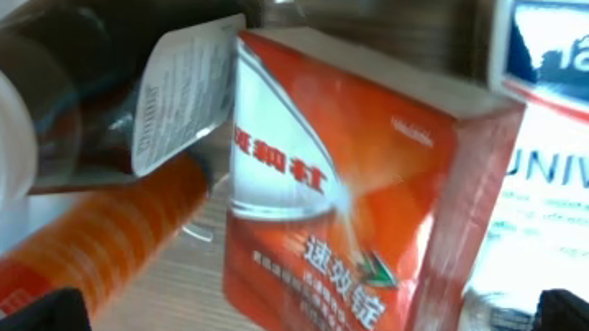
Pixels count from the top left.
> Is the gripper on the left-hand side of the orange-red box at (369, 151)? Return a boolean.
True
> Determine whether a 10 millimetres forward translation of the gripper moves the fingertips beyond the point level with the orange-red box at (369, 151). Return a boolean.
False
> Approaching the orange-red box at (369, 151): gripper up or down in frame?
up
